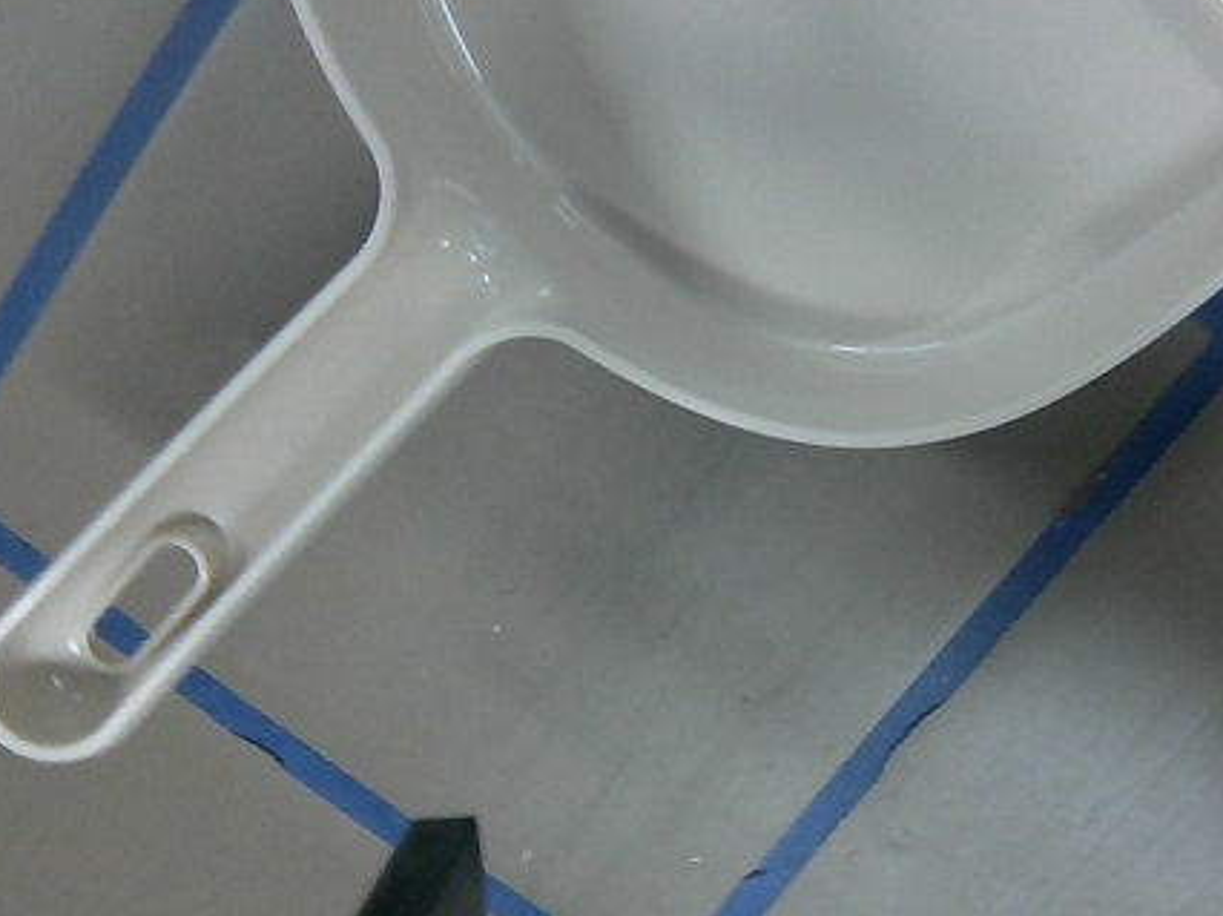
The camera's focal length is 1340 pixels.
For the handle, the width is 30 mm.
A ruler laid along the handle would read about 129 mm.
